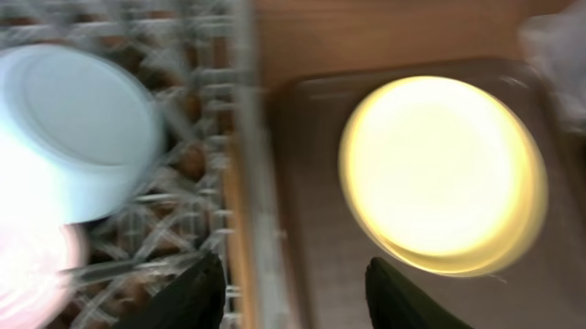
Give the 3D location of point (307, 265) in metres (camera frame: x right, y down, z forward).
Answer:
(0.011, 0.088, 0.261)

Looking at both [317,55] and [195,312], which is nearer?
[195,312]

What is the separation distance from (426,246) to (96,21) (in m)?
0.379

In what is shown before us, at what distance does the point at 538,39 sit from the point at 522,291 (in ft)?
0.906

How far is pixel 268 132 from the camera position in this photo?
0.939ft

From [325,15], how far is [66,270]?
1.067 feet

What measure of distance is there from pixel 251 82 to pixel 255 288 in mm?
188

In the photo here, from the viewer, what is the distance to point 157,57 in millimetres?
281

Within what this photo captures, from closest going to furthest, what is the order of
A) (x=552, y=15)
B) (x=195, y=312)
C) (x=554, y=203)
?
(x=195, y=312)
(x=554, y=203)
(x=552, y=15)

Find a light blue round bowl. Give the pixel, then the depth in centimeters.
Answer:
(78, 129), 16.9 centimeters

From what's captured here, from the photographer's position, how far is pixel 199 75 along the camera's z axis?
28.3cm

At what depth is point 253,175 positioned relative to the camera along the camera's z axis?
10.37 inches

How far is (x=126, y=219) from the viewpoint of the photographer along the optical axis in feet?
0.799

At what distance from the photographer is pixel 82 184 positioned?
0.553 feet

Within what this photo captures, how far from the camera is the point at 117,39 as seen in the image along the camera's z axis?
11.28 inches

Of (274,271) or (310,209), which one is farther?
(310,209)

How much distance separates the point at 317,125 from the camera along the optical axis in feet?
0.959

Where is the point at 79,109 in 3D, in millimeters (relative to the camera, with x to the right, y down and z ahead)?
(-128, -33, 175)
